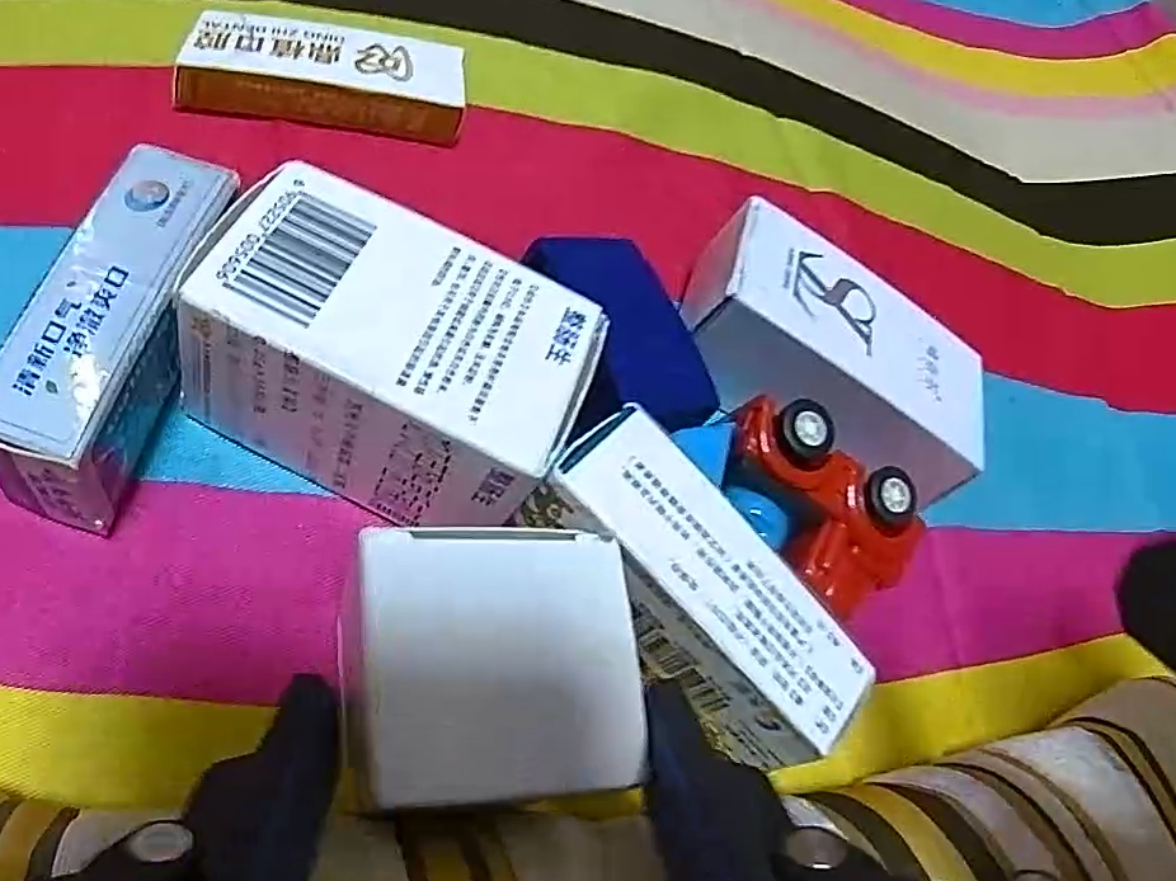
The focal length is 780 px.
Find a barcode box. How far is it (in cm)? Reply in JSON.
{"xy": [368, 334], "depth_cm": 12.1}
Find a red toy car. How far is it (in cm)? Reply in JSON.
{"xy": [826, 499], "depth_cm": 14.8}
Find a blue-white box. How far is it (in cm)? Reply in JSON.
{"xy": [84, 340], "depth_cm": 11.4}
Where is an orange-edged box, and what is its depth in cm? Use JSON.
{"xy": [318, 72], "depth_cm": 17.9}
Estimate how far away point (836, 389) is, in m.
0.165
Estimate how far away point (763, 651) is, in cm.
12.6
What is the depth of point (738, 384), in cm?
17.6
